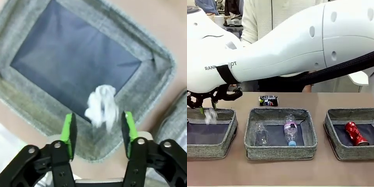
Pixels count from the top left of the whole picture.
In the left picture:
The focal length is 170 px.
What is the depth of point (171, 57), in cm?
22.7
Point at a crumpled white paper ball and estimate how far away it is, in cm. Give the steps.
Pixel: (101, 104)
Opposite edges: (97, 127), (111, 85)
Size in the image = sqrt((111 - 97)**2 + (127 - 85)**2) = 44 px
Actual size ~ 8.4 cm
Depth = focal length * actual size / size in the image = 170 * 8.4 / 44 = 32.5 cm
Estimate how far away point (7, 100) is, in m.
0.27
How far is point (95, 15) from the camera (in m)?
0.29
